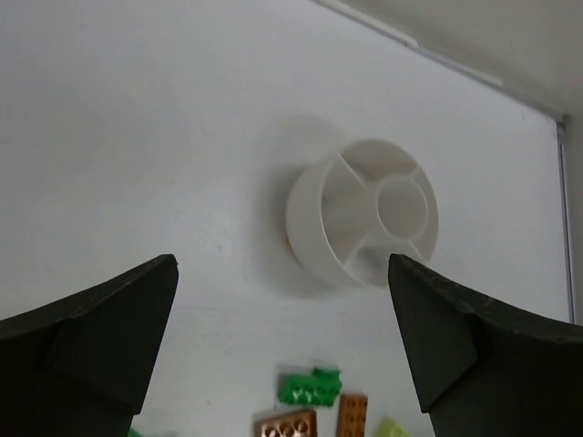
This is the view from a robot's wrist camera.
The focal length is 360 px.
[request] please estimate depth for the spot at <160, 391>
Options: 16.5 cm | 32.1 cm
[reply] 32.1 cm
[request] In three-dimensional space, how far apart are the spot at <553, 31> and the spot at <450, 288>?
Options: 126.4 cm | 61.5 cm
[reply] 61.5 cm
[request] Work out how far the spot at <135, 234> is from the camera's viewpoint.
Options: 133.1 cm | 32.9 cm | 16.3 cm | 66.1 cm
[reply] 32.9 cm
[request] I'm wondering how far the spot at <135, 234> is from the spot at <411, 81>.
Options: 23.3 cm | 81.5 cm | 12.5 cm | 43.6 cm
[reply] 43.6 cm
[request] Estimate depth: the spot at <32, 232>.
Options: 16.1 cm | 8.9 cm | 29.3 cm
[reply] 29.3 cm
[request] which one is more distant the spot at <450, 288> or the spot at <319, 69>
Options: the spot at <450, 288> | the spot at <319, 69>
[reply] the spot at <319, 69>
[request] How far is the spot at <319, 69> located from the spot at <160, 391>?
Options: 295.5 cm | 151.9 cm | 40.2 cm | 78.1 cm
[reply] 40.2 cm
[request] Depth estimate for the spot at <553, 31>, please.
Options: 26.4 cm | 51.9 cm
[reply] 51.9 cm
